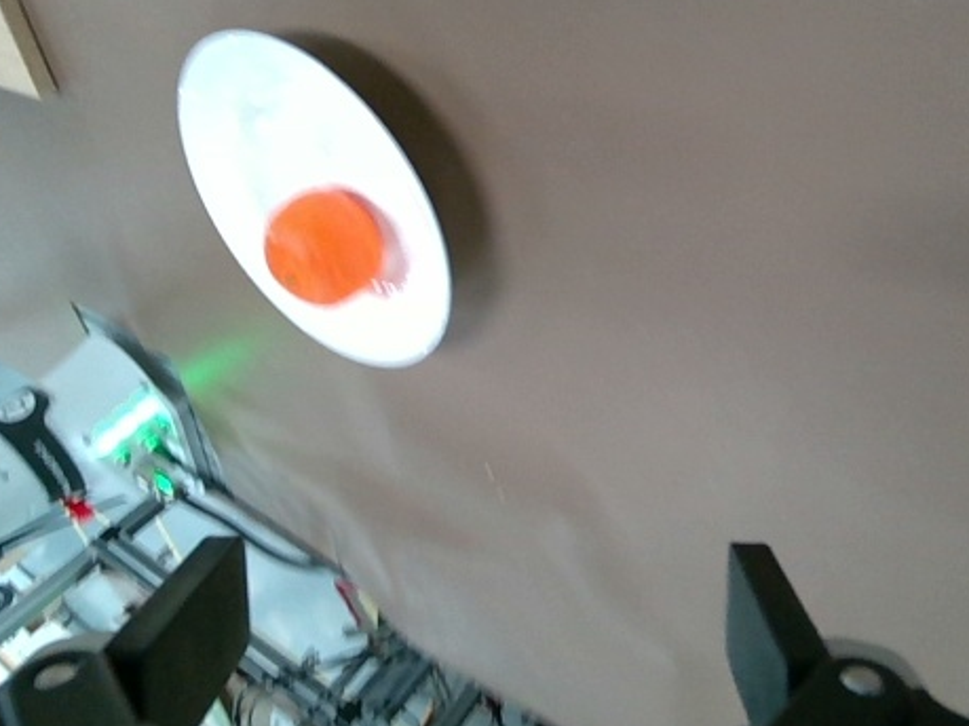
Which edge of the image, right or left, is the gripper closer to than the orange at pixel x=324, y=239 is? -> right
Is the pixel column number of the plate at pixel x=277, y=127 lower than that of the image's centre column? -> yes
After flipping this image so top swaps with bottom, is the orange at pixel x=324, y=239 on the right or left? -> left
